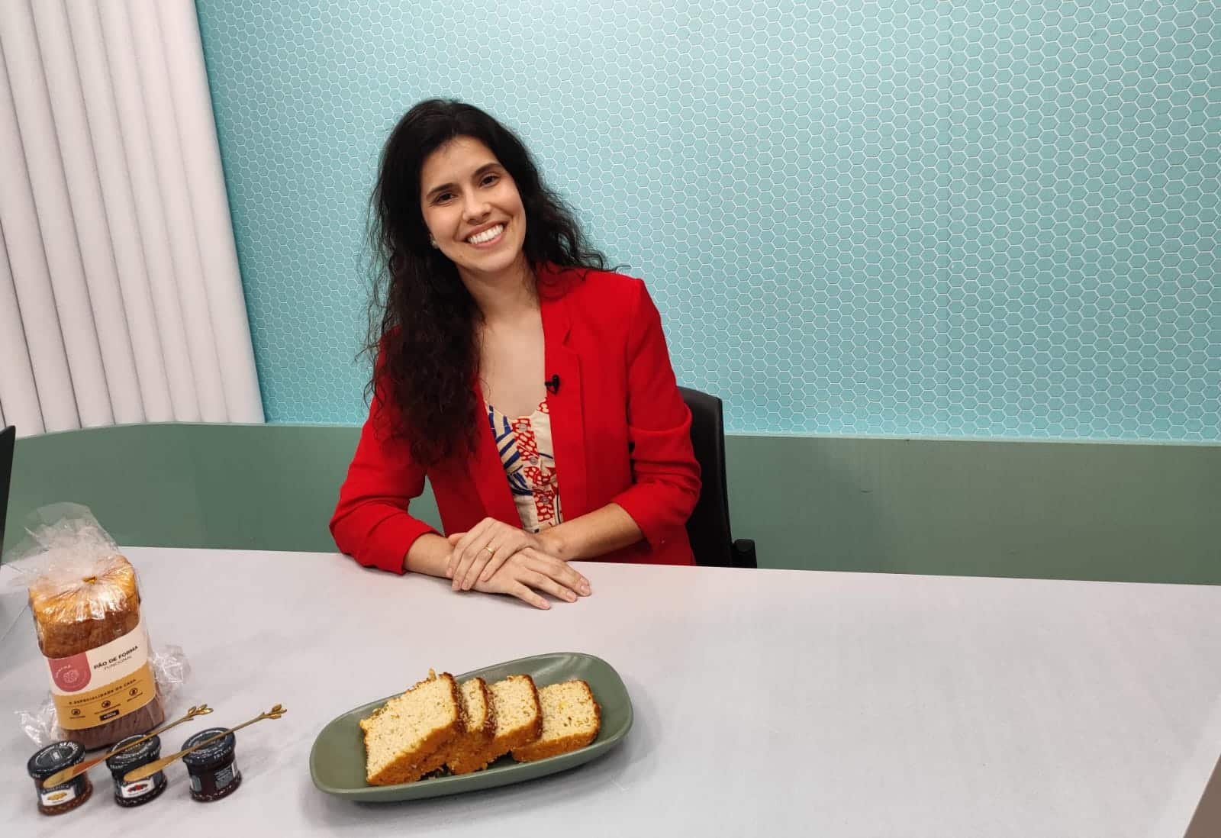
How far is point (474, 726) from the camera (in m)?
1.060
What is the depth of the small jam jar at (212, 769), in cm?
106.0
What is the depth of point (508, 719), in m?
1.079
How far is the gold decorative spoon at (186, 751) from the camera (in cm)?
106.5
